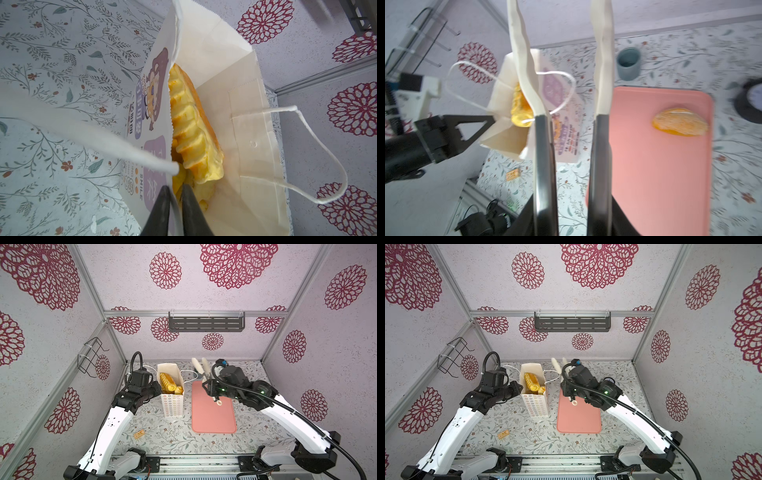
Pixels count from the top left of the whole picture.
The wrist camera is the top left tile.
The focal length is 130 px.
[request] My hand camera: how far up or down to the bread at (189, 126) from my aim, in cm? Tell me briefly.
[reply] You need 1.9 cm up.
[request] Tool tip moves 4 cm along its heading. Still short of the bread at (189, 126) afterwards? Yes or no?
[reply] Yes.
[request] How far left/right must the TCP travel to sit in line with the bread at (189, 126), in cm? Tell me briefly.
[reply] About 1.3 cm right.
